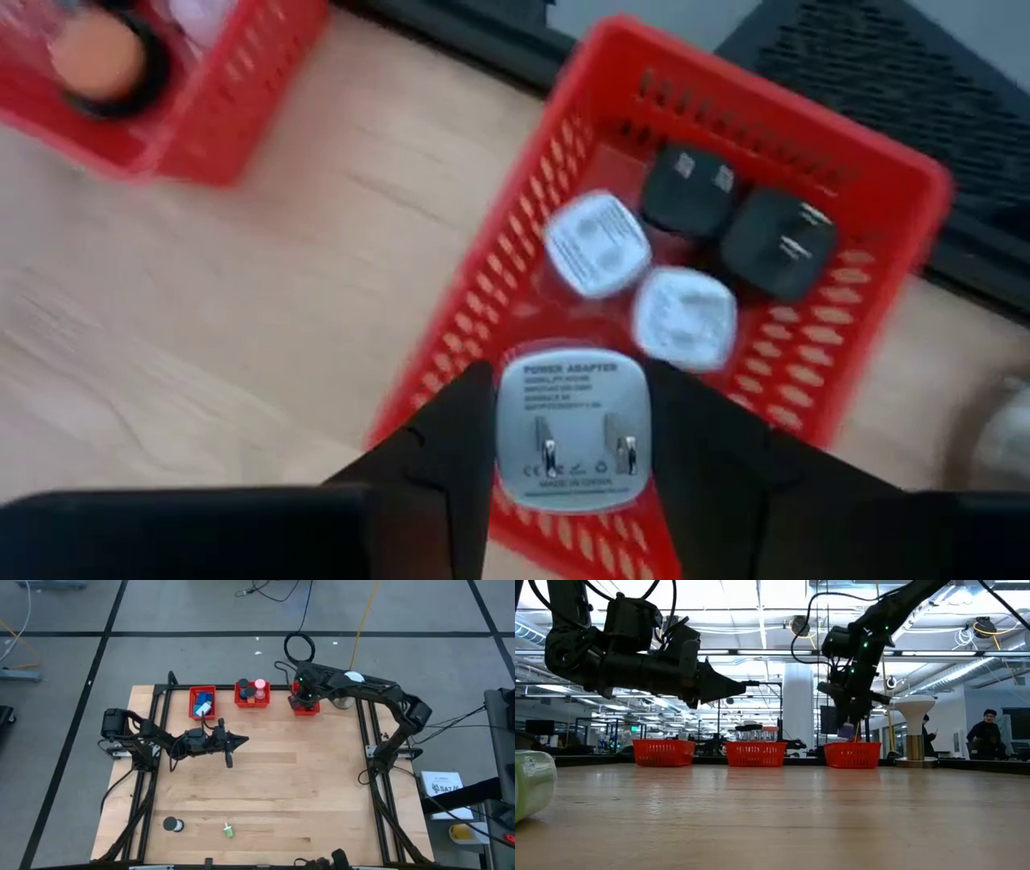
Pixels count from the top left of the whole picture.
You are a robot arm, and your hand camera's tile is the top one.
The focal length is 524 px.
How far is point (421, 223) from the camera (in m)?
0.206
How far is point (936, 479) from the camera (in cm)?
18.8
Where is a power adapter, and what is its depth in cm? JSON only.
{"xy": [569, 430], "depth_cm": 9.1}
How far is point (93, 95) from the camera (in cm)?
20.1
